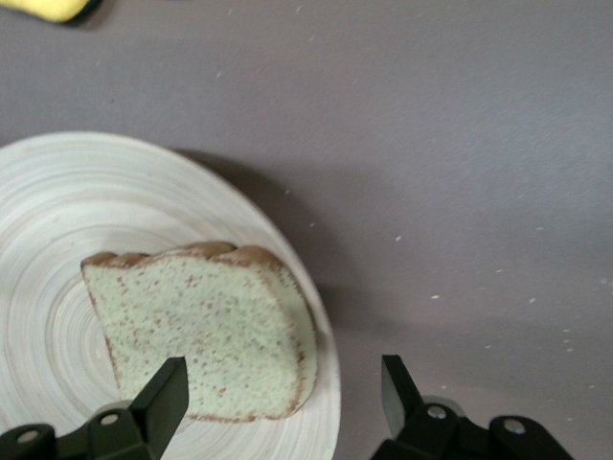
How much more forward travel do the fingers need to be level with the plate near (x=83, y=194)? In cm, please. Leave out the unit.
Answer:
7
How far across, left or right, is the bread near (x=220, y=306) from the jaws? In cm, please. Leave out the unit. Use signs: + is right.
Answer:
-4
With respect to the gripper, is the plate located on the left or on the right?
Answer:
left
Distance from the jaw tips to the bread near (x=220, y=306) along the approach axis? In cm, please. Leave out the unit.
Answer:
4
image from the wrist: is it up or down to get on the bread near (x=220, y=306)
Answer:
up
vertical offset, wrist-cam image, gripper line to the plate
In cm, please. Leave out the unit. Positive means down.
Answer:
-7
